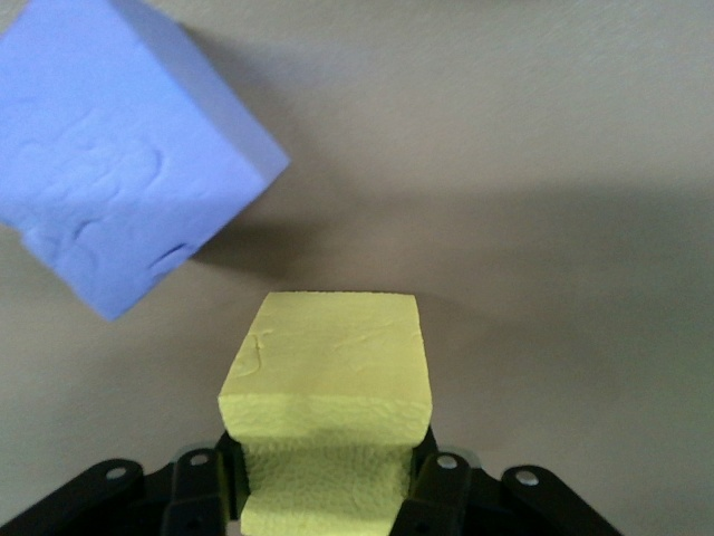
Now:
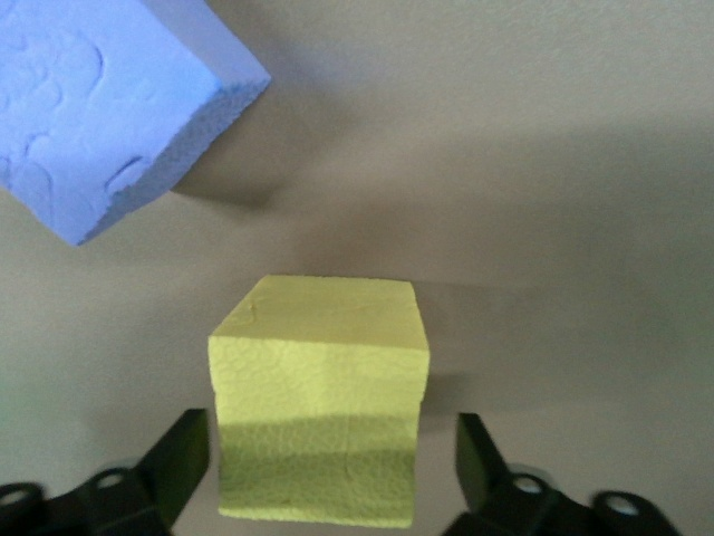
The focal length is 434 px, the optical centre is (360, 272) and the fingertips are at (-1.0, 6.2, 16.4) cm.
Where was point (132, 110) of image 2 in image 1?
[184, 203]
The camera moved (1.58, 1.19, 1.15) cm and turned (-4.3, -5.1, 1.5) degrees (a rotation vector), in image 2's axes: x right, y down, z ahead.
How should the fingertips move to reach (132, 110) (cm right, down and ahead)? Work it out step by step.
In image 1: (184, 203)
Lens distortion: small
With the camera's turn undone = (184, 203) rotated by (4.3, 5.1, -1.5) degrees = (223, 176)
Parallax in x = 223 - 132 = 91 px
Pixels from centre = 223 - 360 = -137 px
Depth = (focal length * move right - pixels from centre * move ahead) / parallax = (434 * 1.58 - (-137) * 1.15) / 91 = (685.72 - (-157.55)) / 91 = 843.27 / 91 = 9.3 cm
Right of the camera = (x - centre x) * depth / focal length = (132 - 360) * 9.3 / 434 = -4.9 cm
Down from the camera = (y - centre y) * depth / focal length = (110 - 272) * 9.3 / 434 = -3.5 cm
Offset = (right, down, depth) - fingertips = (-4.9, -3.5, 9.3) - (-1.0, 6.2, 16.4) = (-3.9, -9.7, -7.1) cm
Between the fingers? no
